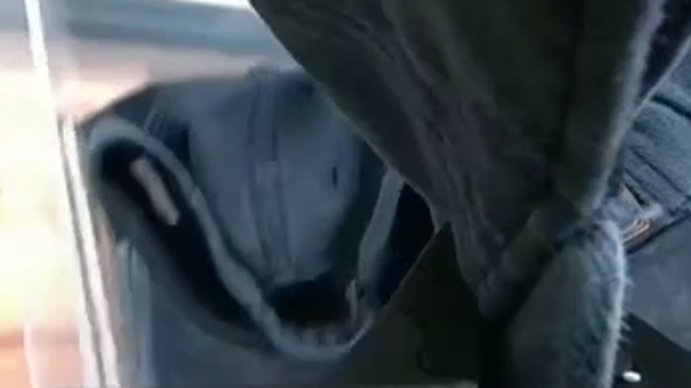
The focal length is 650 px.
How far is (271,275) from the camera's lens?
0.932 feet

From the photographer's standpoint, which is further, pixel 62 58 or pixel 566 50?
pixel 62 58

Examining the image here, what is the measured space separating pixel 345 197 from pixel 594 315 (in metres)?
0.23

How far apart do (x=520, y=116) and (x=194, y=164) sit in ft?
0.75

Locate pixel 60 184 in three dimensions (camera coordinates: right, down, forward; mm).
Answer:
(-123, -5, 302)

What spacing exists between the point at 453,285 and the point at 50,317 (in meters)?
0.25

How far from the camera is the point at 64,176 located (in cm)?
30.3

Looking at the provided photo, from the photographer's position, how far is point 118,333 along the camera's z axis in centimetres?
28.3

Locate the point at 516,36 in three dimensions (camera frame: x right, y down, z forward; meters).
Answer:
(0.019, -0.018, 0.070)

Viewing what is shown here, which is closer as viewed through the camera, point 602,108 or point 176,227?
point 602,108

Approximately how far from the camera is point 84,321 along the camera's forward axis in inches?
11.45

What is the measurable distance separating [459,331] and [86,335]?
254 millimetres

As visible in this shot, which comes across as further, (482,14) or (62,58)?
(62,58)

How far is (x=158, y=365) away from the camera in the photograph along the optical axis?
272 mm

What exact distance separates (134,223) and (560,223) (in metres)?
0.24

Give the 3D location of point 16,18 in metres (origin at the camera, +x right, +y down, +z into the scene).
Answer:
(-0.150, -0.082, 0.313)

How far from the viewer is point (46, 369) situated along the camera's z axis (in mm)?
283

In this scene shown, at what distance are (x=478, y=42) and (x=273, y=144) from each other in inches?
8.88

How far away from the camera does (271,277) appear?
284 millimetres

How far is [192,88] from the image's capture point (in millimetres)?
300

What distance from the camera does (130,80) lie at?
0.32 metres
